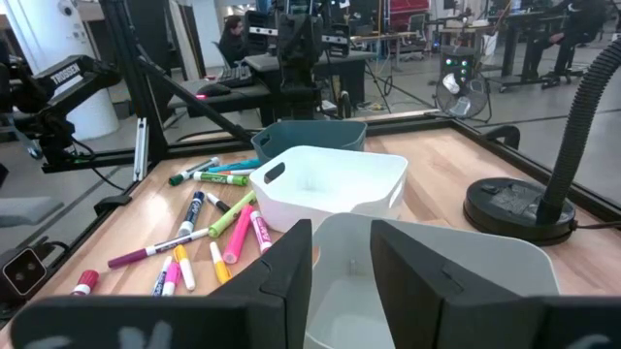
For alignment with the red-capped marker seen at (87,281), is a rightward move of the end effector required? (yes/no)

no

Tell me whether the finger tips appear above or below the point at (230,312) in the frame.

above

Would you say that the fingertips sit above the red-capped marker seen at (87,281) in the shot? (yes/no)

yes

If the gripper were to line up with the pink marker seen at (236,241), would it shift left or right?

left

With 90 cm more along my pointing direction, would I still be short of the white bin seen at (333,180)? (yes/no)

no

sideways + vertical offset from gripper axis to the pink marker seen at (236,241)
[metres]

0.112 m left, 0.172 m down

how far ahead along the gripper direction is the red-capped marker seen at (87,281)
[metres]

0.206 m

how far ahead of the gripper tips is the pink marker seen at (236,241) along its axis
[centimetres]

26.2 cm

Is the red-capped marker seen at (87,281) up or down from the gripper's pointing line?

down

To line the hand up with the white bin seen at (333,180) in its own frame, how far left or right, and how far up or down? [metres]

0.022 m right, 0.131 m down

